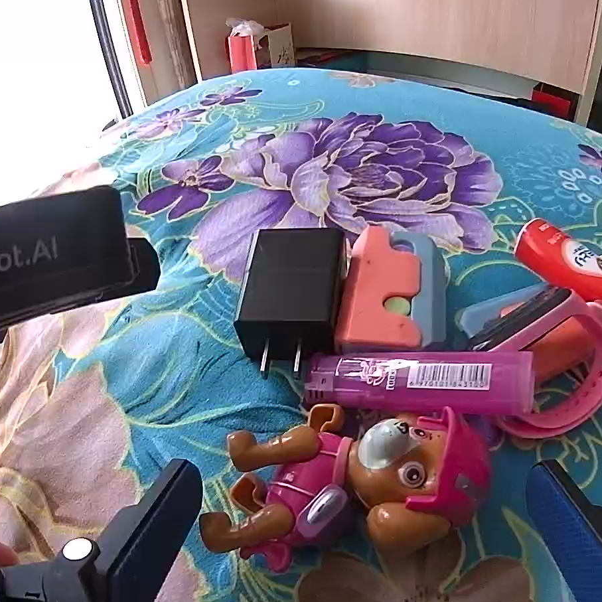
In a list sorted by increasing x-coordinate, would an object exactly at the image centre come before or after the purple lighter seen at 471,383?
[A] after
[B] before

[B] before

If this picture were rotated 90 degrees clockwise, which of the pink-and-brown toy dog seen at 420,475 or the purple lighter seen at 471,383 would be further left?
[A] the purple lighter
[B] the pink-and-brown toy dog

[B] the pink-and-brown toy dog

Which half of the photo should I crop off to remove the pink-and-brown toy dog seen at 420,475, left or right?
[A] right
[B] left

[A] right

